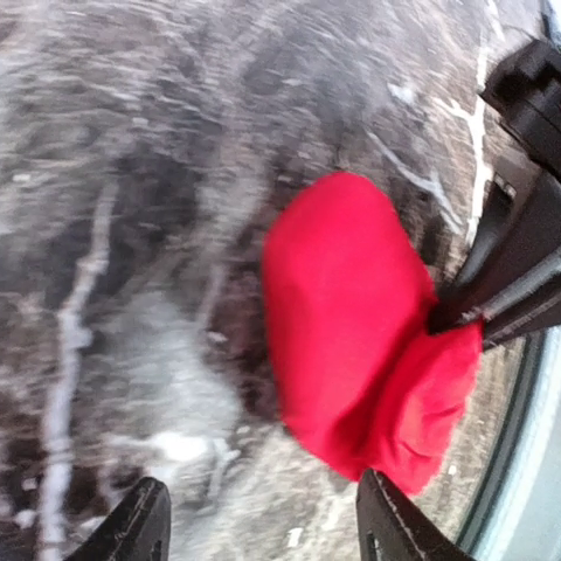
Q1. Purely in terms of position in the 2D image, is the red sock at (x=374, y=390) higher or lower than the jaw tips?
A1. higher

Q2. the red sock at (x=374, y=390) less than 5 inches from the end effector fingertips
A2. yes

